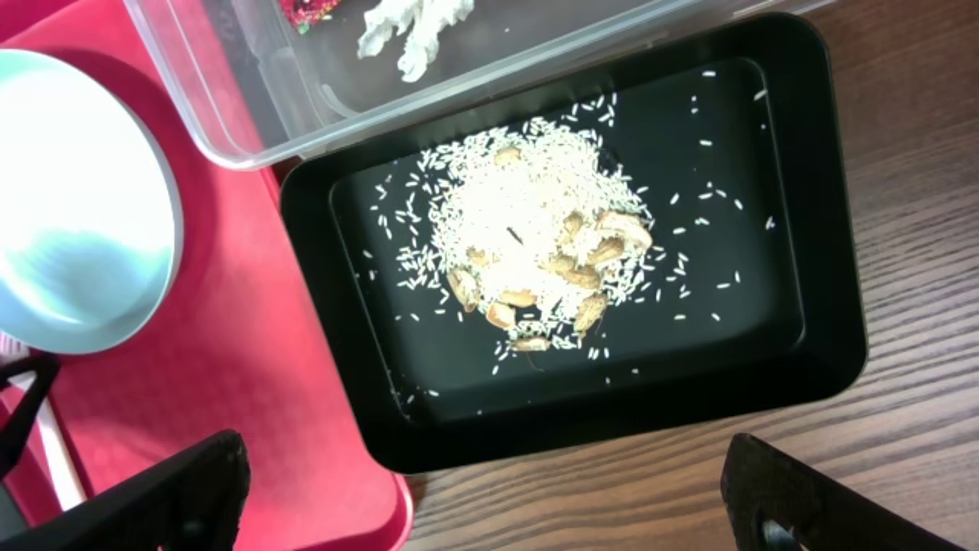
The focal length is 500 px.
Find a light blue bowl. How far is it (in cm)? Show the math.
Location: (89, 201)
Opposite edges: (91, 78), (91, 351)
Apparent size = 351 - 78 = 273 px
Actual size ≈ 17.1 cm
Depth = focal length · actual size / apparent size = 500 · 17.1 / 273 = 31.3 cm
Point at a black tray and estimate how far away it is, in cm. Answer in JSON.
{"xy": [695, 369], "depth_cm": 28.8}
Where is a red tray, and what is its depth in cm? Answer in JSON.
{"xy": [225, 365], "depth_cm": 33.1}
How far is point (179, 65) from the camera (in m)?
0.188
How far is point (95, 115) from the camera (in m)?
0.296
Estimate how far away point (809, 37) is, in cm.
21.3
